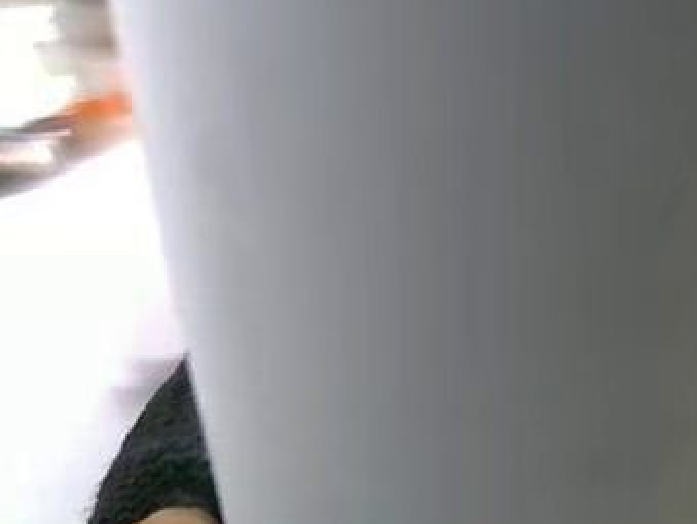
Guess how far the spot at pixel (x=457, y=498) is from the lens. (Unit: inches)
Around 2.2 inches.
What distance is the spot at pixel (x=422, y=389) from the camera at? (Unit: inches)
Around 2.0 inches.
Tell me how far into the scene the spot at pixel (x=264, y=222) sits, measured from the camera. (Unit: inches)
Around 2.1 inches.
